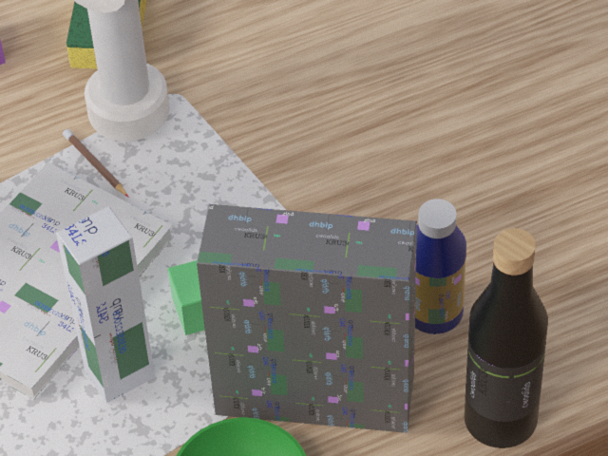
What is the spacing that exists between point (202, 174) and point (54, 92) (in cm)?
17.5

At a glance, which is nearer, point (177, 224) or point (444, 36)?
point (177, 224)

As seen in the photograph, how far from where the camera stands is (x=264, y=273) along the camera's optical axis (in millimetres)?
1501

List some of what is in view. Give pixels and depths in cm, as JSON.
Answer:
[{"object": "book", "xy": [40, 274], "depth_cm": 174.0}, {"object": "pencil", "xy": [94, 161], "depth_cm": 182.8}]

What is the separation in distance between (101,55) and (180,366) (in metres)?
0.292

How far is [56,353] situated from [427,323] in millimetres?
311

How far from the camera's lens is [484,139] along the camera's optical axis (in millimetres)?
1841

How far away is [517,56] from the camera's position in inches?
74.88

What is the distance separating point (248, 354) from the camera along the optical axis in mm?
1589

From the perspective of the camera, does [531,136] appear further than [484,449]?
Yes

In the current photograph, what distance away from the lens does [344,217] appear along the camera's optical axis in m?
1.524

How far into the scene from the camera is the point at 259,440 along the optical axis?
163.6 centimetres

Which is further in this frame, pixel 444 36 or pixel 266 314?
pixel 444 36

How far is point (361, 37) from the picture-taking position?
1.923 metres

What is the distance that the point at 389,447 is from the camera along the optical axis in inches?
64.67

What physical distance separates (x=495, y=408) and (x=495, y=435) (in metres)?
0.039

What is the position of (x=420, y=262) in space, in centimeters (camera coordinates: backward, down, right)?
(-164.0, 2.8, 9.4)

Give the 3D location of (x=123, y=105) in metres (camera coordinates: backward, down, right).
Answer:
(-1.832, -0.110, -0.162)
